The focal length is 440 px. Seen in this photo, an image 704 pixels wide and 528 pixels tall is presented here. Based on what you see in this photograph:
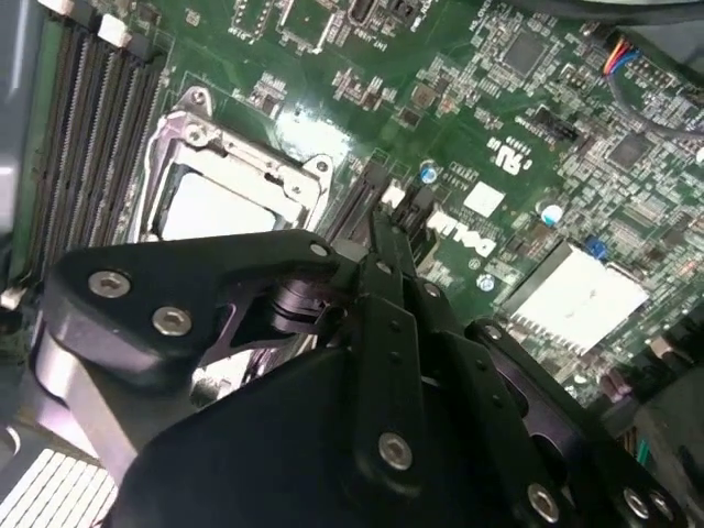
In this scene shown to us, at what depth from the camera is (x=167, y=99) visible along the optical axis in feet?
0.568

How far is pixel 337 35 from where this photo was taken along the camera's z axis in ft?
0.517

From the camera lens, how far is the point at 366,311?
0.094m

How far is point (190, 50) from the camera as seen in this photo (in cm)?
16.4

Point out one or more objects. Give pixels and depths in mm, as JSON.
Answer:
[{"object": "processor", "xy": [210, 202], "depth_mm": 188}]

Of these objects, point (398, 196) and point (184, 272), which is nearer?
point (184, 272)

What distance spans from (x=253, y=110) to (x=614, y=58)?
12.9 centimetres

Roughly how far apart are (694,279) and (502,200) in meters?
0.099

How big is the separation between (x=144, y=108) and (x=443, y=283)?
150mm

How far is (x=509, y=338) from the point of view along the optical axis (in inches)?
4.82

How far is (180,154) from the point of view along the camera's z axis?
17.9 centimetres

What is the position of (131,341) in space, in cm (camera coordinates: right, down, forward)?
(-3.3, 1.2, 6.5)

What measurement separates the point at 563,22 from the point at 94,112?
183 mm

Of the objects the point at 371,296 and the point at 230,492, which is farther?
the point at 371,296

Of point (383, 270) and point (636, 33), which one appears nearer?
point (383, 270)

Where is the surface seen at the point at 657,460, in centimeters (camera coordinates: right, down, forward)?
(13.3, 8.6, 18.7)

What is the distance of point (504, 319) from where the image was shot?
21.3 cm

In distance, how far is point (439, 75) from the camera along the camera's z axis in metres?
0.162
